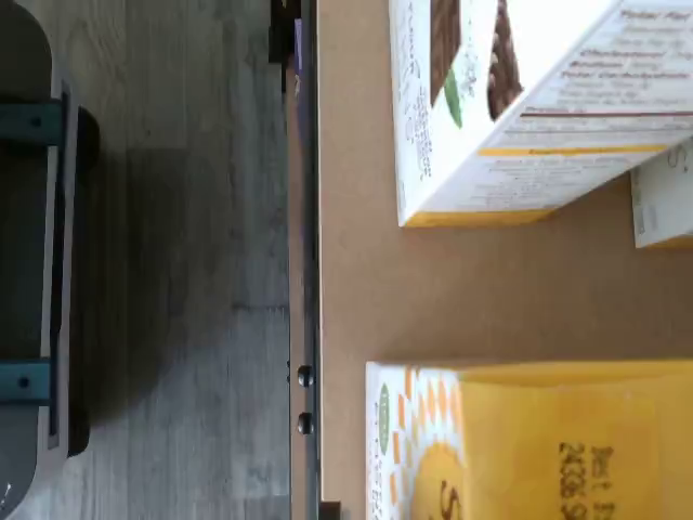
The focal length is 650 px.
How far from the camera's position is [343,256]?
247 mm

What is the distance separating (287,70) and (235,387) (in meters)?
0.47

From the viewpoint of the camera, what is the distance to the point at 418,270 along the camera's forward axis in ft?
0.82

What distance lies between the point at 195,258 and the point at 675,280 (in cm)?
78.7

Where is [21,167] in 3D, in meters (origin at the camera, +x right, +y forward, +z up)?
(-0.320, 0.629, 0.100)

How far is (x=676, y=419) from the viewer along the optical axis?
0.11 meters

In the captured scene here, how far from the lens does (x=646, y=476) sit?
0.11m

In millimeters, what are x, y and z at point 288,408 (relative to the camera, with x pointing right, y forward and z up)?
(-97, 941, -197)

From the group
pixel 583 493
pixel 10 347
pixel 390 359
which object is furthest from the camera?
pixel 10 347

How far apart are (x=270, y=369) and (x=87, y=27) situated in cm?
58.5

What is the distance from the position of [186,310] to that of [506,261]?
75.8cm

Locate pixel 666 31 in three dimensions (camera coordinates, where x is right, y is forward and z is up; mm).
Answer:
(48, 101, 37)

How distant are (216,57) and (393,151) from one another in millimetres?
835

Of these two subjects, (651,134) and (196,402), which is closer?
(651,134)

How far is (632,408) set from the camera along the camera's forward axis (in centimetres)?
10.9

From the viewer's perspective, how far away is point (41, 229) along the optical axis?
62.4 centimetres

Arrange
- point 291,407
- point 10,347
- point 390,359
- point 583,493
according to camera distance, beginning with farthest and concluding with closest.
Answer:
1. point 291,407
2. point 10,347
3. point 390,359
4. point 583,493

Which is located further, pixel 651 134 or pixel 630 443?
pixel 651 134

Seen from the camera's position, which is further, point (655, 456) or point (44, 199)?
point (44, 199)

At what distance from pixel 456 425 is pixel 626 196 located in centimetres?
18.6

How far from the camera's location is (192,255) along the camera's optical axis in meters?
0.96

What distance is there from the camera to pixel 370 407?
22.2 cm

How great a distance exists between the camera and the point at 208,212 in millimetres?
971
